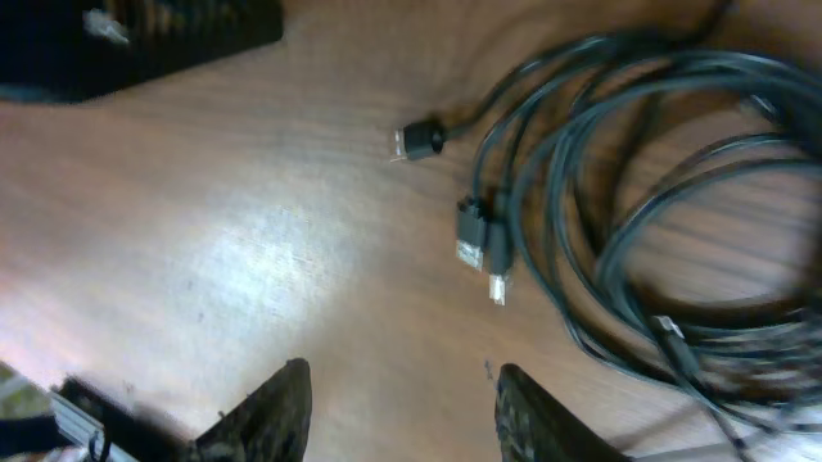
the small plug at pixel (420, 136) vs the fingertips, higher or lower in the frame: higher
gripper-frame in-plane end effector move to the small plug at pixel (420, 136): 0.5 centimeters to the right and 3.3 centimeters up
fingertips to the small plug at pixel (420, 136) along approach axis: 10.6 centimeters
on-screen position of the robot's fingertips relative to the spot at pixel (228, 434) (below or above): above
